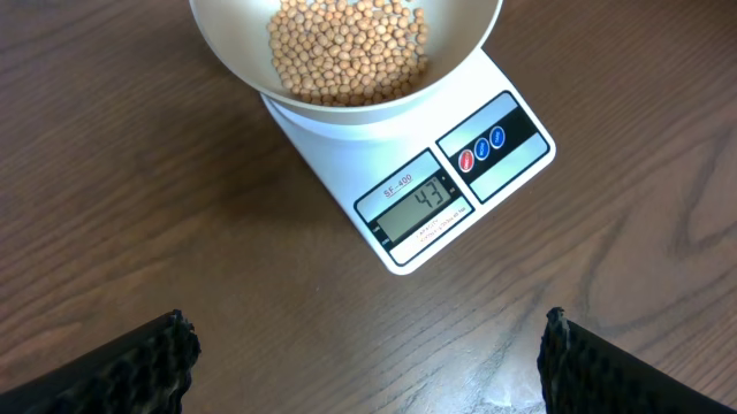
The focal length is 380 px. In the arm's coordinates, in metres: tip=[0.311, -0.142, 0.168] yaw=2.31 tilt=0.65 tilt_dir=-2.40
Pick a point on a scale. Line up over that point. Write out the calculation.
Scale: at (428, 166)
Going straight down, the gripper lands at: (367, 301)
Gap right in the picture ≈ 0.040 m
Gap up in the picture ≈ 0.093 m
Picture right, in the arm's axes = (cos(yaw), sin(yaw)) = (cos(2.31), sin(2.31)) = (-0.674, 0.739)
Picture up, in the arm's axes = (-sin(yaw), cos(yaw)) = (-0.739, -0.674)
Move = gap right × picture right + gap up × picture up = 0.040 × (-0.674, 0.739) + 0.093 × (-0.739, -0.674) = (-0.096, -0.033) m
Goal = tip + move = (0.311, -0.142) + (-0.096, -0.033) = (0.215, -0.175) m
Distance to move = √((-0.096)² + (-0.033)²) = 0.102 m
Lined up to begin with (within 0.02 m)? 0.102 ≥ 0.02, so no
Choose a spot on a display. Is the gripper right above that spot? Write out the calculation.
Display: at (428, 197)
Going straight down, the gripper lands at: (367, 301)
Gap right in the picture ≈ 0.041 m
Gap up in the picture ≈ 0.072 m
Picture right, in the arm's axes = (cos(yaw), sin(yaw)) = (cos(2.31), sin(2.31)) = (-0.674, 0.739)
Picture up, in the arm's axes = (-sin(yaw), cos(yaw)) = (-0.739, -0.674)
Move = gap right × picture right + gap up × picture up = 0.041 × (-0.674, 0.739) + 0.072 × (-0.739, -0.674) = (-0.081, -0.018) m
Goal = tip + move = (0.311, -0.142) + (-0.081, -0.018) = (0.230, -0.160) m
Distance to move = √((-0.081)² + (-0.018)²) = 0.083 m
Lined up (within 0.02 m)? 0.083 ≥ 0.02, so no
